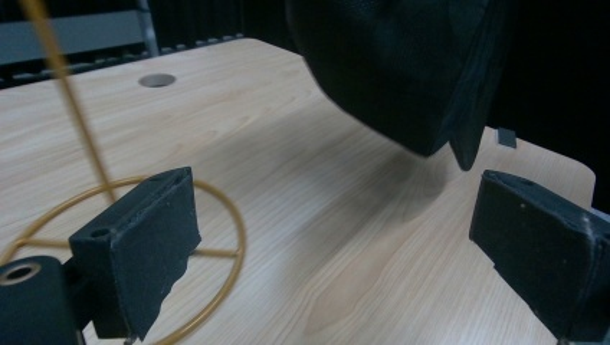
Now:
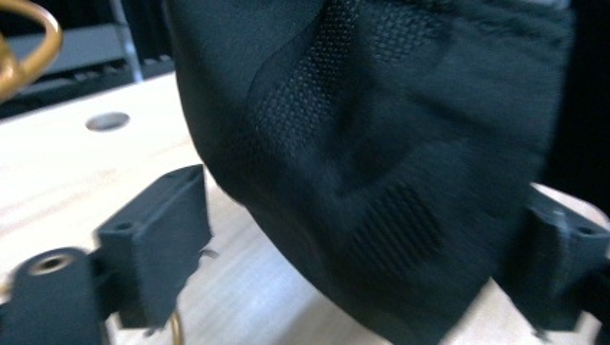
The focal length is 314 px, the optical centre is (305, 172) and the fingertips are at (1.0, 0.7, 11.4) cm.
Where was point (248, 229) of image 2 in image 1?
[289, 161]
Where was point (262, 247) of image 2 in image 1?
[301, 175]
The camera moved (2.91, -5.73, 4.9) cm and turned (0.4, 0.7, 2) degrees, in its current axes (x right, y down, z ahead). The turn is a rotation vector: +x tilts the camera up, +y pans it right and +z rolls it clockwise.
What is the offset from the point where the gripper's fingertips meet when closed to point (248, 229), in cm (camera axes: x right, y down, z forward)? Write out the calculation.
In image 1: (289, 161)
Lens distortion: small
Corrected for the turn = (289, 161) rotated by (-0.4, -0.7, -2) degrees = (285, 164)
Disparity in y = 164 − 229 = -65 px
Pixels from centre = 164 − 172 = -8 px
Depth = (focal length × move down − pixels from centre × move ahead) / disparity = (314 × (-5.73) − (-8) × 4.9) / (-65) = (-1799.22 − (-39.2)) / (-65) = -1760.02 / (-65) = 27.1 cm
Right of the camera = (x − centre x) × depth / focal length = (248 − 305) × 27.1 / 314 = -4.9 cm
Down from the camera = (y − centre y) × depth / focal length = (229 − 172) × 27.1 / 314 = 4.9 cm
Offset = (right, down, depth) − fingertips = (-4.9, 4.9, 27.1) − (1.0, 0.7, 11.4) = (-5.9, 4.2, 15.7) cm
Between the fingers? no
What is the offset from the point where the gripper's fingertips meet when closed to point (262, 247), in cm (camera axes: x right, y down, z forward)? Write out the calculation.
In image 1: (301, 175)
Lens distortion: small
Corrected for the turn = (301, 175) rotated by (-0.4, -0.7, -2) degrees = (297, 177)
Disparity in y = 177 − 247 = -70 px
Pixels from centre = 177 − 172 = 5 px
Depth = (focal length × move down − pixels from centre × move ahead) / disparity = (314 × (-5.73) − 5 × 4.9) / (-70) = (-1799.22 − 24.5) / (-70) = -1823.72 / (-70) = 26.1 cm
Right of the camera = (x − centre x) × depth / focal length = (262 − 305) × 26.1 / 314 = -3.6 cm
Down from the camera = (y − centre y) × depth / focal length = (247 − 172) × 26.1 / 314 = 6.2 cm
Offset = (right, down, depth) − fingertips = (-3.6, 6.2, 26.1) − (1.0, 0.7, 11.4) = (-4.6, 5.5, 14.7) cm
Between the fingers? no
